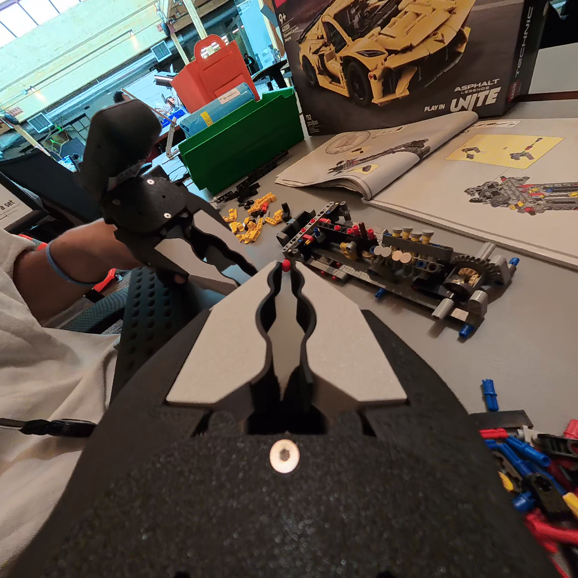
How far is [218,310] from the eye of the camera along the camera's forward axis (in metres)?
0.095

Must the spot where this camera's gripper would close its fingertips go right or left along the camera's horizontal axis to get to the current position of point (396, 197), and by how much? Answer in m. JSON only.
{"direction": "right", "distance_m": 0.127}

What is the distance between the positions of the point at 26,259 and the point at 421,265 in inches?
18.51

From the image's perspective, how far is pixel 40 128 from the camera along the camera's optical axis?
15.773 ft

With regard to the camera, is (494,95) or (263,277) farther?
(494,95)

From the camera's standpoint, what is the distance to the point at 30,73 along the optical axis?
4254mm

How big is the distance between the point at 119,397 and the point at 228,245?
21.0cm

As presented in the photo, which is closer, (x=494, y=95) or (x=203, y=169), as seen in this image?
(x=494, y=95)

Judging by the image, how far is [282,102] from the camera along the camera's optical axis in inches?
20.45

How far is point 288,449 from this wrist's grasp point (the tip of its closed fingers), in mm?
112

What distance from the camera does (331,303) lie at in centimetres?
9.8

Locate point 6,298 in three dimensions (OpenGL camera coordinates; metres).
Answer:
(-0.301, -0.010, -0.258)

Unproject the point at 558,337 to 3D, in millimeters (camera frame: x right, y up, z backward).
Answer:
(156, -28, -141)

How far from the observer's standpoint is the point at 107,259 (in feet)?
1.014

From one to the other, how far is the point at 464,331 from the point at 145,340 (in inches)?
11.44

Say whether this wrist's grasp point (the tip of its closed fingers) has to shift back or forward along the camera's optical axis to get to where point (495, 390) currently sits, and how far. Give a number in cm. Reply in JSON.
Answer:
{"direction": "back", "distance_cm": 1.9}

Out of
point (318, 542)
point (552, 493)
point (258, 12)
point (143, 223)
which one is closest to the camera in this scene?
point (318, 542)

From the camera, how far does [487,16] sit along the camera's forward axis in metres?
0.268

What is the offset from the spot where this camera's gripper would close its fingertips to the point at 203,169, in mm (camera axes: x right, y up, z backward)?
(-185, 248, -379)

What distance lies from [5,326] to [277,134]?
564 millimetres

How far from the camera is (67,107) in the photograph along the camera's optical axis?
15.948 ft

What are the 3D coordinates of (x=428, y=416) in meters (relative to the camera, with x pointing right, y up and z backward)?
(0.035, -0.032, -0.060)

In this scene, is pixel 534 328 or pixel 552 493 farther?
pixel 534 328

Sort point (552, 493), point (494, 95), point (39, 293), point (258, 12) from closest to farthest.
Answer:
point (552, 493), point (494, 95), point (39, 293), point (258, 12)

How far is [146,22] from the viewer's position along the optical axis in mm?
4635

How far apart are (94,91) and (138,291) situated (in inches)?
279.08

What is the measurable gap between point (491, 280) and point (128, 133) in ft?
0.877
